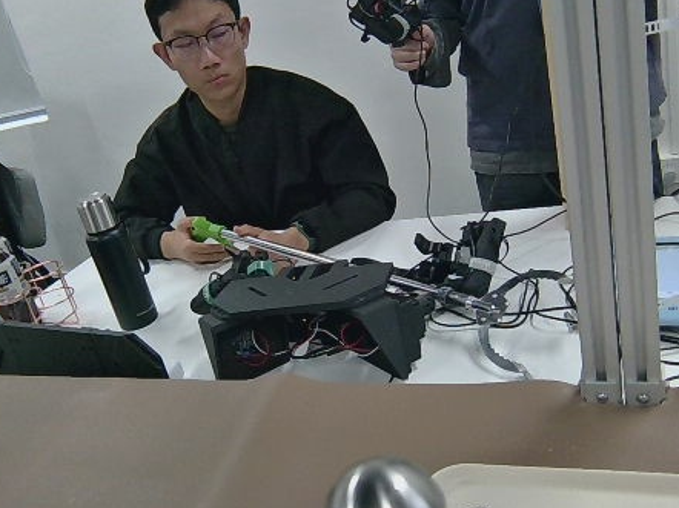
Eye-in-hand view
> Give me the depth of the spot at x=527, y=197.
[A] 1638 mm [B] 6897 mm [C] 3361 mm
[A]
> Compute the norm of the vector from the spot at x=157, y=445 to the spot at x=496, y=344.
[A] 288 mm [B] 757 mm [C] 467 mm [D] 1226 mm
[C]
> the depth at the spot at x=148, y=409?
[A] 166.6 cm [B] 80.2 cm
[B]
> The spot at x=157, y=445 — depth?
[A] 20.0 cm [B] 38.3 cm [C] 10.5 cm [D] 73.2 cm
[D]
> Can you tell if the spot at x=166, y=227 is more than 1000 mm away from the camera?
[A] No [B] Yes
[B]
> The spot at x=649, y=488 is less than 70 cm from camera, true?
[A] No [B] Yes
[B]
